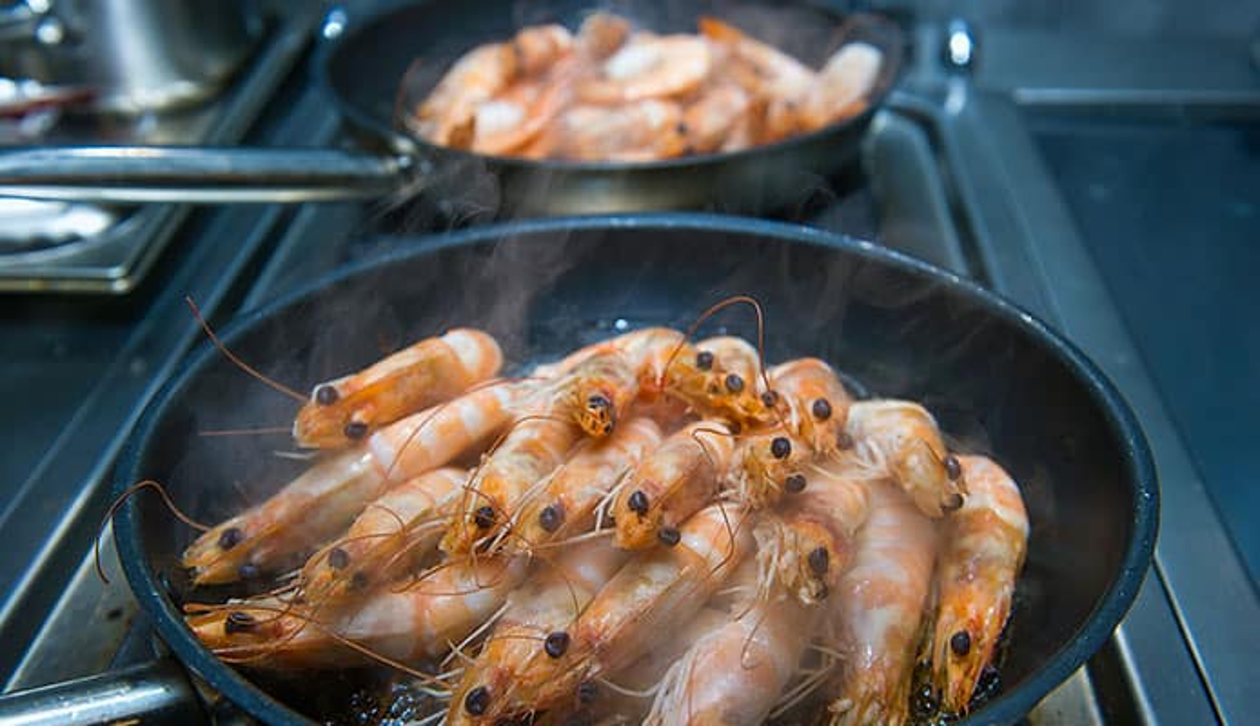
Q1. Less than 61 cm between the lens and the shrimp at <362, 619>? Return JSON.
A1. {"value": true}

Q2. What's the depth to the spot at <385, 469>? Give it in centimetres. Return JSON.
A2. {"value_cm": 45.5}

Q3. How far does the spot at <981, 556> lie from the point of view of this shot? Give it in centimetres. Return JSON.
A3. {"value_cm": 42.7}

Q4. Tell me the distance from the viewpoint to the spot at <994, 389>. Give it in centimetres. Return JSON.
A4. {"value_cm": 48.2}

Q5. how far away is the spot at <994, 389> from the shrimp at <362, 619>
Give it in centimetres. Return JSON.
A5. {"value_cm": 22.9}

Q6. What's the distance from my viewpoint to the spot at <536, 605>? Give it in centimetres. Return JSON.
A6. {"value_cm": 41.1}

